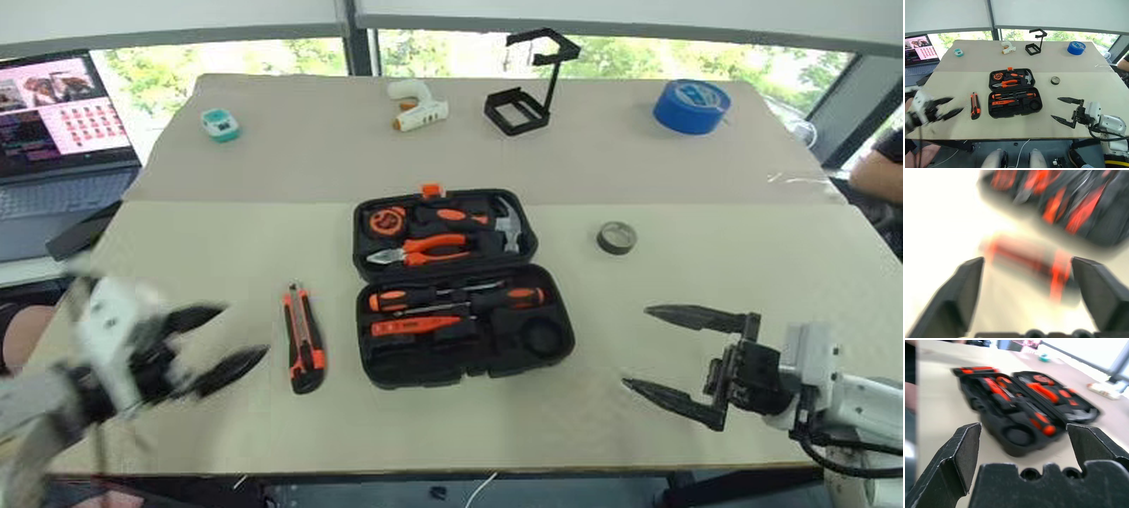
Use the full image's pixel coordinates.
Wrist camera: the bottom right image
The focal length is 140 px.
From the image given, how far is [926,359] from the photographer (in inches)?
16.21

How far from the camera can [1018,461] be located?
20.9 cm

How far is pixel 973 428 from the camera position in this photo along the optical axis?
0.290ft

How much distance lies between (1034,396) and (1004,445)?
17.1 centimetres

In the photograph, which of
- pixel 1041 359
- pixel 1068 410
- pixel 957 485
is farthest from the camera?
pixel 1041 359

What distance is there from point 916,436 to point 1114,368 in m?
0.96

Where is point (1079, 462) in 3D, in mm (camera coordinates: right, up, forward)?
(40, -25, 86)

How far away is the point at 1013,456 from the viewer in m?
0.21

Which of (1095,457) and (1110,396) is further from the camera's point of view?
(1110,396)

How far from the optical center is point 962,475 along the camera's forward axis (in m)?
0.06

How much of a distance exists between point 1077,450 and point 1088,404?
319mm

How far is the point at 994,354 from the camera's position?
624 mm

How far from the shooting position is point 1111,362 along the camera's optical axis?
76.9 cm

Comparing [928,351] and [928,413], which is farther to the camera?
[928,351]

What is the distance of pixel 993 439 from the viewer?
0.23m

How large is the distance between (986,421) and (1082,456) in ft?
0.57

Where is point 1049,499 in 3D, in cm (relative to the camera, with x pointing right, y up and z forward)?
(1.0, -2.2, 4.0)

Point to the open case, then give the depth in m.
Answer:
(1020, 406), 0.280 m
